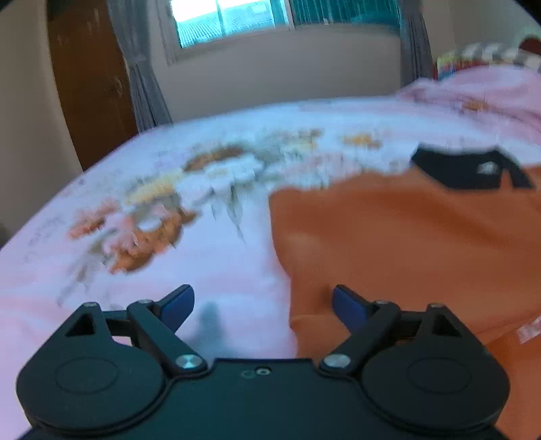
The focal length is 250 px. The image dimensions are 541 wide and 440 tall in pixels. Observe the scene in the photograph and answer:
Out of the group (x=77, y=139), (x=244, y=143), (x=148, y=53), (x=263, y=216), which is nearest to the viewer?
(x=263, y=216)

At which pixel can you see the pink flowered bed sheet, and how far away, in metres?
(168, 210), 0.283 metres

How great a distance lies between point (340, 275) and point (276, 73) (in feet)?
5.12

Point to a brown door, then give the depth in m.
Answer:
(91, 78), 1.351 m

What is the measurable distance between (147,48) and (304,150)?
1658 mm

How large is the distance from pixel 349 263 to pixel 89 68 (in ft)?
7.34

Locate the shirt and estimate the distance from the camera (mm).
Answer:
(405, 244), 166 mm

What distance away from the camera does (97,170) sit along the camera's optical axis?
1.904ft

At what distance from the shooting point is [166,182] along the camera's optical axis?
14.37 inches

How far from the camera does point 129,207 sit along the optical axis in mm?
317

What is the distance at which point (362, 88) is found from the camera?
1.33 metres

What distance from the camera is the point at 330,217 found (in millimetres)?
198

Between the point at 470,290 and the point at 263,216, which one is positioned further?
the point at 263,216

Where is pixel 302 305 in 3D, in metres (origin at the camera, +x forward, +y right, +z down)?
(0.136, 0.021, 0.043)

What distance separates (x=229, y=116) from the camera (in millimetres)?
804

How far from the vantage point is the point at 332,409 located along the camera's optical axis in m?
0.04

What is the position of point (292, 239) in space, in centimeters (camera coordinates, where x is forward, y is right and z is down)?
(17.9, 2.0, 0.7)

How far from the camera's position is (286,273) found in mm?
170

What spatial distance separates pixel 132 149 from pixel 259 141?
0.50 meters

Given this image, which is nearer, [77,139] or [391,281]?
[391,281]
